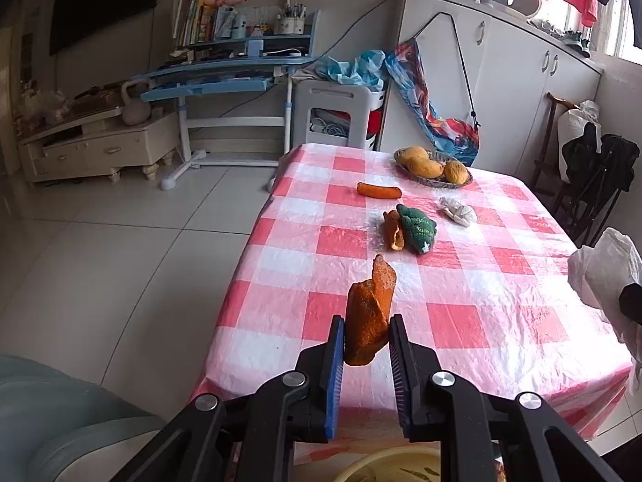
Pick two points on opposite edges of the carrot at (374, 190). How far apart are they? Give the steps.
Physical size ≈ 6.9 cm
Endpoints: (356, 188), (402, 195)
Size in the image = √((402 - 356)² + (195 - 188)²) = 47 px
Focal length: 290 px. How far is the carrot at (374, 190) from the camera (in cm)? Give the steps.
Depth = focal length × physical size / size in the image = 290 × 6.9 / 47 = 42.6 cm
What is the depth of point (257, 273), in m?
0.268
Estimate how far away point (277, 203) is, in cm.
36.9
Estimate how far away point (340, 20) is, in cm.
109.9
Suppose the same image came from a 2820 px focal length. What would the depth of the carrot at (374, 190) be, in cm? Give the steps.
Depth = focal length × physical size / size in the image = 2820 × 6.9 / 47 = 414.0 cm
